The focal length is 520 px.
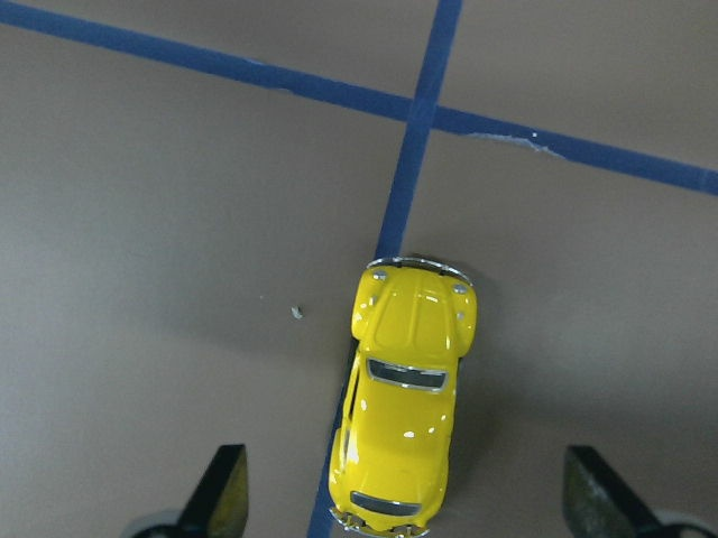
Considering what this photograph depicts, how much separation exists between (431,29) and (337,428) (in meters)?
0.173

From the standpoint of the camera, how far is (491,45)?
21.4cm

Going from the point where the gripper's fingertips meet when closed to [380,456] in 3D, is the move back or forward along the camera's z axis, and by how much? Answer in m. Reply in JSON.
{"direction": "forward", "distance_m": 0.026}

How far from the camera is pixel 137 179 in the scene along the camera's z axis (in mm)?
225

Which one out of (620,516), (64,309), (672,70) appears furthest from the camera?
(64,309)

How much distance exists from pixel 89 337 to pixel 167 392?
0.043 metres

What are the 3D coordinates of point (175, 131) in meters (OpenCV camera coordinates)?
(-0.080, -0.060, 0.223)

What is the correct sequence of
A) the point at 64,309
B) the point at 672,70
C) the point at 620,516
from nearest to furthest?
the point at 620,516 → the point at 672,70 → the point at 64,309

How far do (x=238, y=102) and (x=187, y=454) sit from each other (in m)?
0.155

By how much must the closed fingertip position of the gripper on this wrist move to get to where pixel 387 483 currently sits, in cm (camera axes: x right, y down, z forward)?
(-0.3, 1.9, 2.7)

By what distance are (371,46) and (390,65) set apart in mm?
11

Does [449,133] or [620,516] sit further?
[449,133]

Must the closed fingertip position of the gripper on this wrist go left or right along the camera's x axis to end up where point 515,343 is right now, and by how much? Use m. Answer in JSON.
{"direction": "right", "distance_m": 0.052}

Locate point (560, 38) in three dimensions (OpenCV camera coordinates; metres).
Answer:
(0.081, -0.095, 0.212)

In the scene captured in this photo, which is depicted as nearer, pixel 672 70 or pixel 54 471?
pixel 672 70

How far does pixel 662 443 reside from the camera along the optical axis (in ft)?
0.712

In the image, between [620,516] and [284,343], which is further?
[284,343]

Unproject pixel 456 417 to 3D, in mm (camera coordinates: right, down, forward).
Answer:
(40, 63, 222)

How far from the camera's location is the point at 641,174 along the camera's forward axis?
0.696 feet

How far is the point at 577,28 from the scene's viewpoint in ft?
0.694

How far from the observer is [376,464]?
18.7 centimetres

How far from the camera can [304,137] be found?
8.65 inches

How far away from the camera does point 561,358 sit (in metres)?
0.218

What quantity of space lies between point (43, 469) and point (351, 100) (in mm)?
215

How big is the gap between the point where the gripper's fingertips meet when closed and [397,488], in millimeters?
35

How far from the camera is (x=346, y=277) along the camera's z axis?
222mm

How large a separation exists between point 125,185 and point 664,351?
239mm
